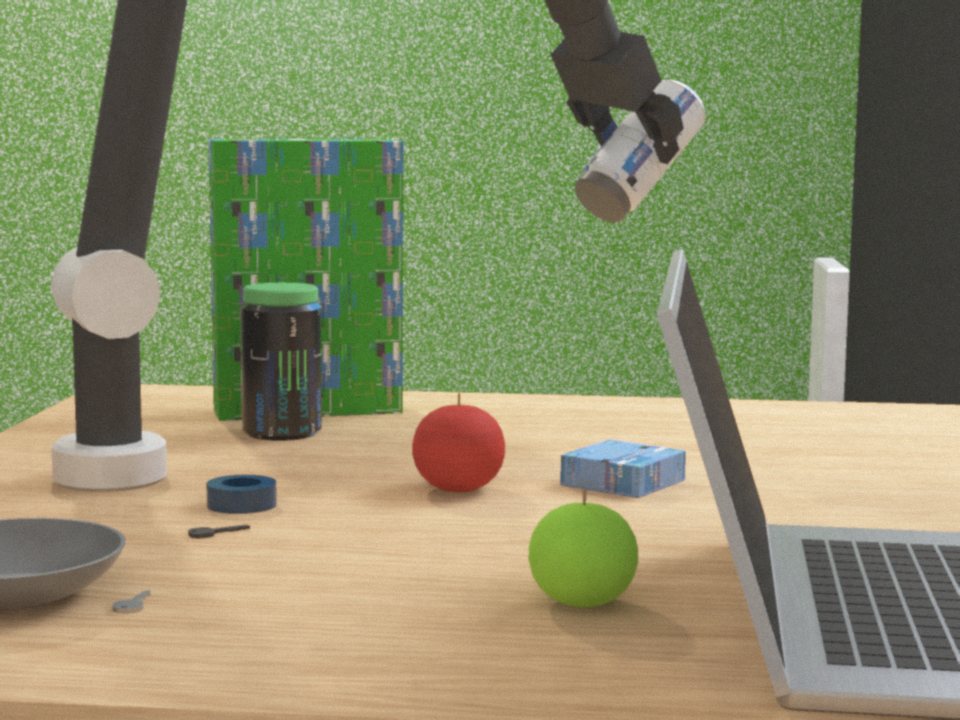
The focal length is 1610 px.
| further back: the key near <213, 531> or the spot at pixel <681, 455> | the spot at pixel <681, 455> |
| the box near <318, 241> distance to camera | 1.63 m |
| extra depth of the spot at pixel <326, 133> over the spot at pixel <373, 595> | 3.33 m |
| camera distance difference the spot at pixel <484, 194> vs the spot at pixel <953, 681> | 3.71 m |
| the jar near <633, 159> depth | 1.52 m |
| depth to the spot at pixel <651, 440> | 1.55 m |
| measured depth of the spot at pixel <320, 473> | 1.40 m |
| range the box near <318, 241> to the key near <213, 531> | 0.50 m |
